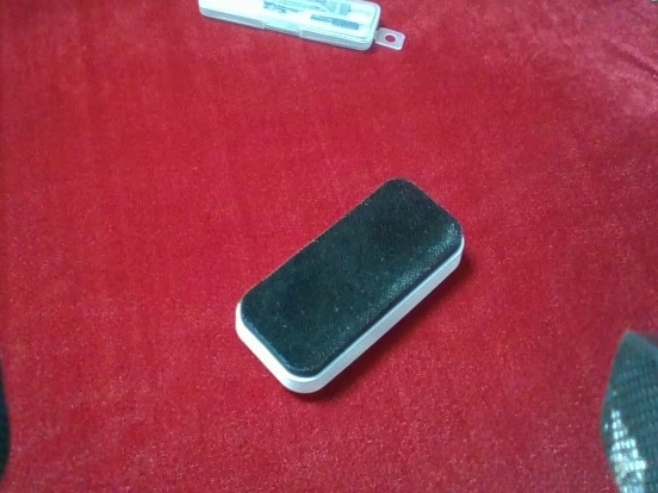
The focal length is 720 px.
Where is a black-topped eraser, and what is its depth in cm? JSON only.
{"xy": [354, 281], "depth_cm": 36.7}
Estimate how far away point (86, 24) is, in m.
0.504
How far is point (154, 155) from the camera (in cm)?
44.6
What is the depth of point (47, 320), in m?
0.388
